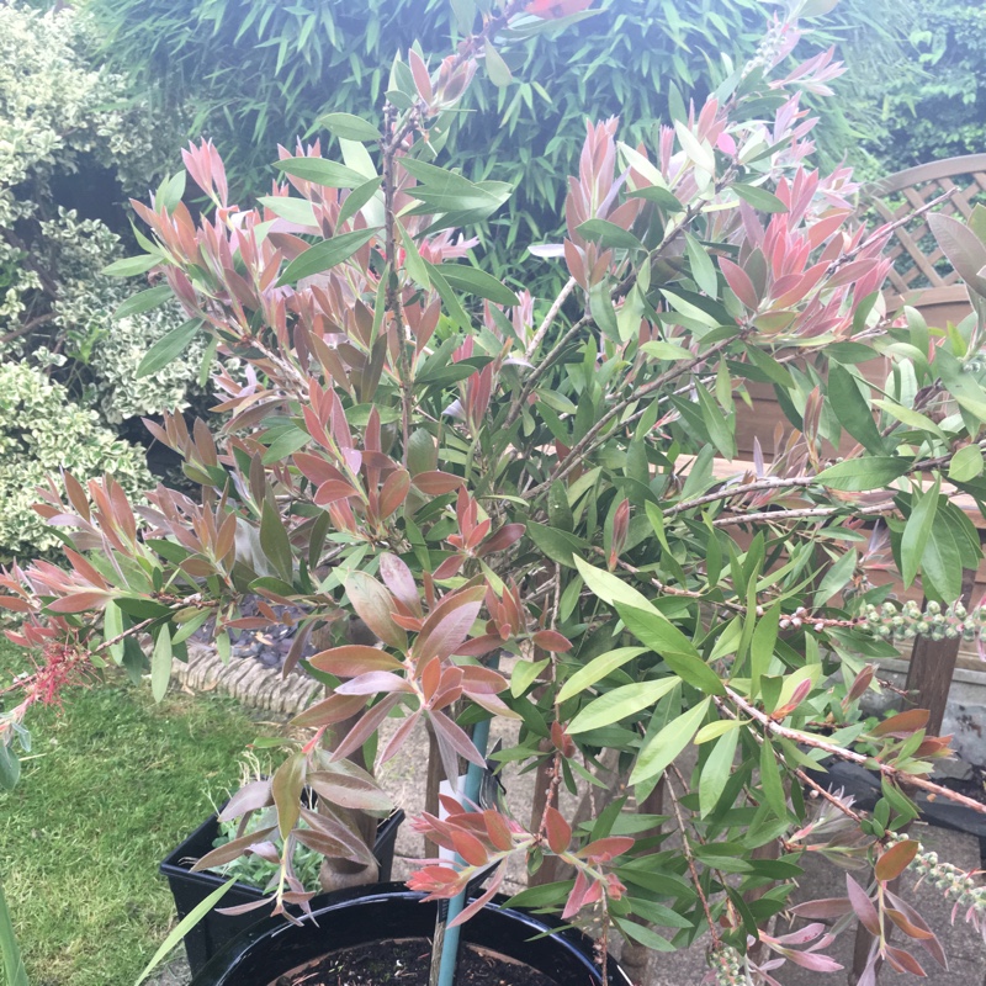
measured depth of the point at <579, 497>:
27.9 in.
the green leaf at <620, 704> z-depth:
21.9 in.
depth to the thin stem at <621, 406>:
27.2 in.
the black plastic pot at <238, 892> or the narrow lance-shaped leaf at <324, 255> nearer camera:
The narrow lance-shaped leaf.
the stone edging at <244, 680> depth estimate:
80.2 in.
which farther the point at <173, 767> vs the point at <168, 254>:
The point at <173, 767>.
